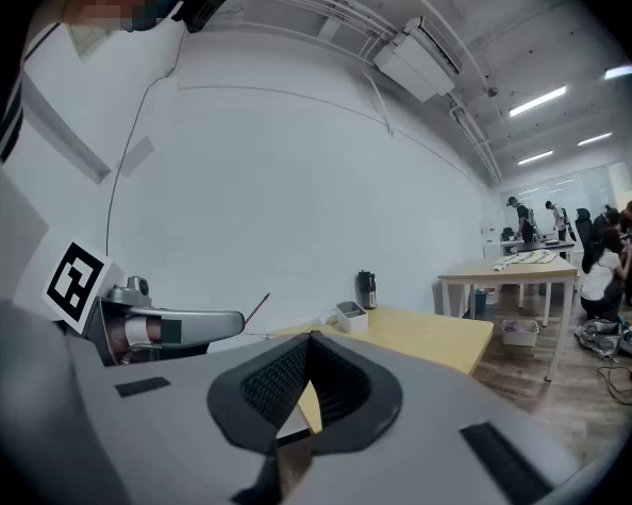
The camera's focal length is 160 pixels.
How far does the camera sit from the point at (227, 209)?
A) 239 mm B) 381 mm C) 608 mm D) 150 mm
C) 608 mm

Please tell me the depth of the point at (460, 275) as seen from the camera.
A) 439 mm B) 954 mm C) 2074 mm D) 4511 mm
B) 954 mm

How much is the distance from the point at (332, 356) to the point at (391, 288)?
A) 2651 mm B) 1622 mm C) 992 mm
C) 992 mm

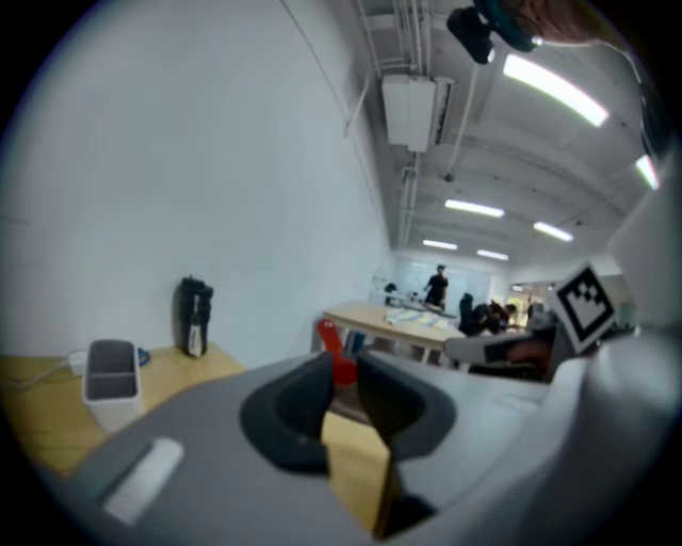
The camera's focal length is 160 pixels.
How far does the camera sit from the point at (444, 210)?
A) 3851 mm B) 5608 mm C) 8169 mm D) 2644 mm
A) 3851 mm

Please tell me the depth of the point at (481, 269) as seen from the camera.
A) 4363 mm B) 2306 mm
A) 4363 mm

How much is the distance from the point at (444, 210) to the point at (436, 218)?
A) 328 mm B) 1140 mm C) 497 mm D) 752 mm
C) 497 mm

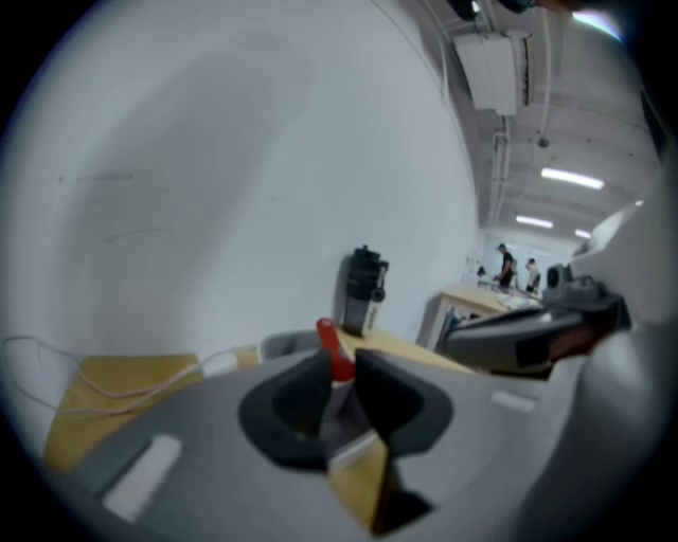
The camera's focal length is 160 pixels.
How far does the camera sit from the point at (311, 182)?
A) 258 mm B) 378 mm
A) 258 mm

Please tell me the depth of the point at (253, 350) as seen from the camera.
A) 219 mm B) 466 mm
A) 219 mm

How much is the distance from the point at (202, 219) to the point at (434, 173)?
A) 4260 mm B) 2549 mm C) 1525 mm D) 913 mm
D) 913 mm

